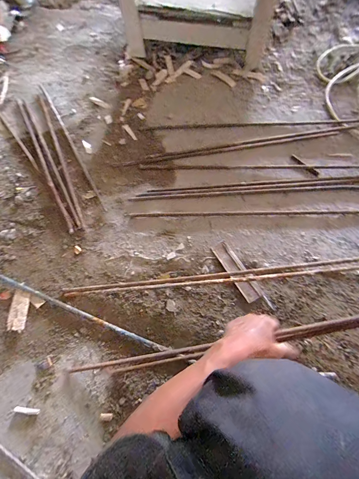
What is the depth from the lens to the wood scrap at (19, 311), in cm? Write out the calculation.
Edge pixels: (22, 291), (14, 332)
Actual size across the view ≈ 9.7 cm
Size in the image = √((22 - 14)² + (332 - 291)²) = 42 px
Focal length ≈ 240 px
Distance = focal length · actual size / size in the image = 240 · 9.7 / 42 = 55.4 cm
